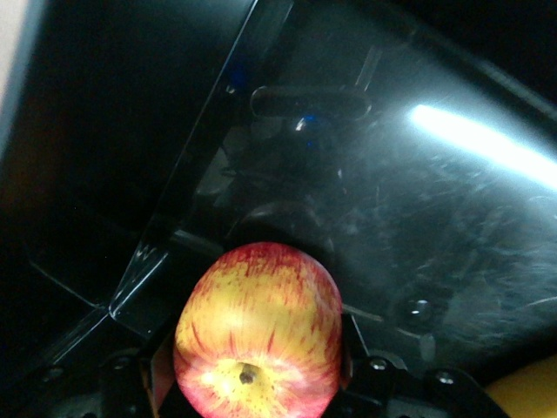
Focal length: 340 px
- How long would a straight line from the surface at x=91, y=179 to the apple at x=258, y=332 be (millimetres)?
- Roughly 77 mm in a straight line.
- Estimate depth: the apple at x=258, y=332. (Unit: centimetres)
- Roughly 11.9 cm from the viewpoint.
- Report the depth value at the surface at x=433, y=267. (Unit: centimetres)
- Looks like 17.2 cm.
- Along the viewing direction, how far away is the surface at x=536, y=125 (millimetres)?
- Estimated at 146 mm.
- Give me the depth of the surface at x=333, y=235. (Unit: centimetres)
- Depth: 17.3 cm.
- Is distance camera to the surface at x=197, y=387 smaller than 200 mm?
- yes
